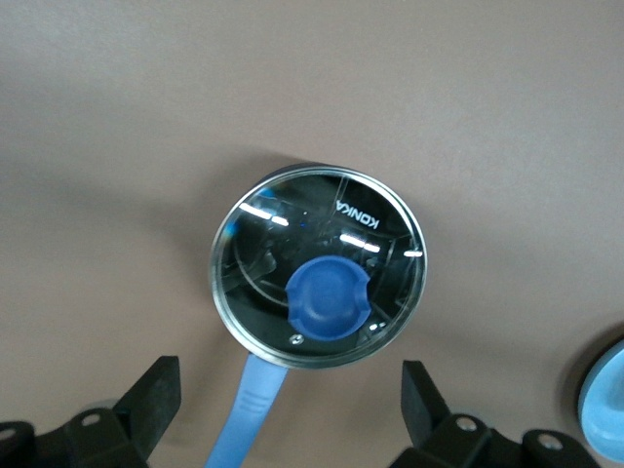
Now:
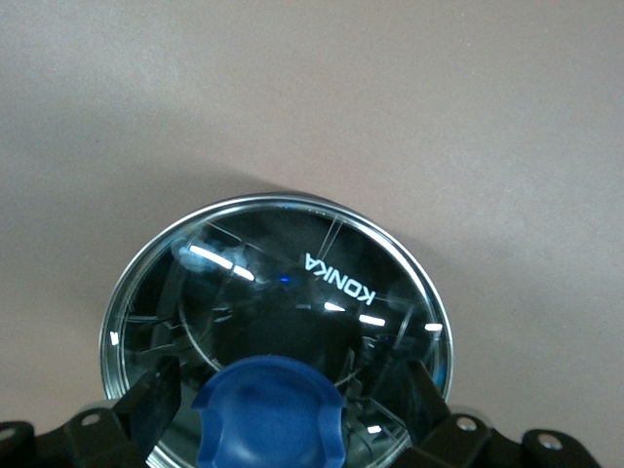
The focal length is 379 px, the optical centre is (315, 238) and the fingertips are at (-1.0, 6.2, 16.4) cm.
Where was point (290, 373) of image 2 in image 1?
[338, 265]
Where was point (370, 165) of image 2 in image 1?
[363, 140]
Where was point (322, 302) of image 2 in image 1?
[338, 236]
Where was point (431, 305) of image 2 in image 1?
[412, 230]
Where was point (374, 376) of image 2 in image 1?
[373, 288]
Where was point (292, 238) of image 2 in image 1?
[312, 195]
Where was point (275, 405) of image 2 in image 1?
[329, 285]
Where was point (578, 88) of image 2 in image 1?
[503, 77]
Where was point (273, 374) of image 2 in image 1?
[328, 266]
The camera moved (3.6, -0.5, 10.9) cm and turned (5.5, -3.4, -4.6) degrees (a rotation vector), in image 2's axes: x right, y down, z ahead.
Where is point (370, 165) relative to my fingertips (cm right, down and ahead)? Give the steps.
Match in image 1: (363, 140)
Lens distortion: small
Without the rotation = (363, 140) rotated by (-5.5, 3.4, 4.6) degrees = (391, 182)
Shift in x = 391 - 370 = 21 px
Pixels from centre = 391 - 315 = 76 px
Depth = (focal length × move right - pixels from centre × move ahead) / shift = (379 × 3.6 - 76 × 10.9) / 21 = (1364.4 - 828.4) / 21 = 536 / 21 = 25.5 cm
Right of the camera = (x - centre x) × depth / focal length = (370 - 315) × 25.5 / 379 = 3.7 cm
Down from the camera = (y - centre y) × depth / focal length = (165 - 238) × 25.5 / 379 = -4.9 cm
Offset = (right, down, depth) - fingertips = (3.7, -4.9, 25.5) - (-1.0, 6.2, 16.4) = (4.7, -11.1, 9.1) cm
Between the fingers? no
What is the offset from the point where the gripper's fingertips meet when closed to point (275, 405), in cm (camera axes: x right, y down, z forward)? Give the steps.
Match in image 1: (329, 285)
Lens distortion: small
Without the rotation = (329, 285) rotated by (-5.5, 3.4, 4.6) degrees = (347, 325)
Shift in y = 325 - 405 = -80 px
Pixels from centre = 325 - 238 = 87 px
Depth = (focal length × move down - pixels from centre × move ahead) / shift = (379 × (-0.5) - 87 × 10.9) / (-80) = (-189.5 - 948.3) / (-80) = -1137.8 / (-80) = 14.2 cm
Right of the camera = (x - centre x) × depth / focal length = (275 - 315) × 14.2 / 379 = -1.5 cm
Down from the camera = (y - centre y) × depth / focal length = (405 - 238) × 14.2 / 379 = 6.3 cm
Offset = (right, down, depth) - fingertips = (-1.5, 6.3, 14.2) - (-1.0, 6.2, 16.4) = (-0.5, 0.1, -2.2) cm
Between the fingers? yes
